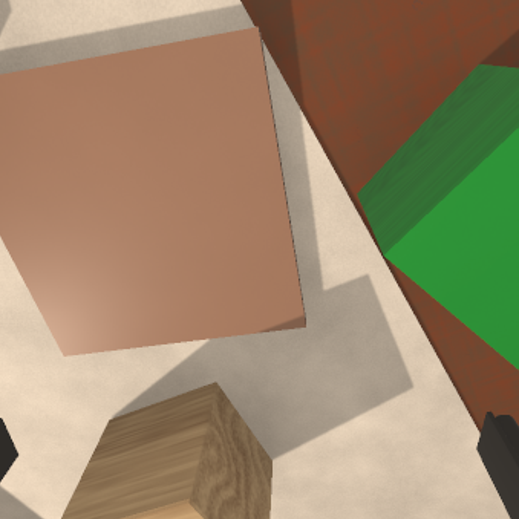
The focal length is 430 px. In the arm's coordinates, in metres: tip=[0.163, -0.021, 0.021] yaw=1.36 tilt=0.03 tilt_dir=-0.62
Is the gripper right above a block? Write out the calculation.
Block: pixel (173, 502)
Going straight down, the gripper lands at: (266, 261)
Error right in the picture ~ -0.032 m
Error up in the picture ~ -0.068 m
Picture right, in the arm's axes = (cos(yaw), sin(yaw)) = (cos(1.36), sin(1.36)) = (0.209, 0.978)
Picture up, in the arm's axes = (-sin(yaw), cos(yaw)) = (-0.978, 0.209)
Move = error right * picture right + error up * picture up = -0.032 * (0.209, 0.978) + (-0.068) * (-0.978, 0.209) = (0.060, -0.046) m
Target = tip + move = (0.163, -0.021) + (0.060, -0.046) = (0.223, -0.067) m
Length of the move = sqrt(0.060**2 + (-0.046)**2) = 0.076 m
Lined up (within 0.02 m)? 0.076 >= 0.02, so no
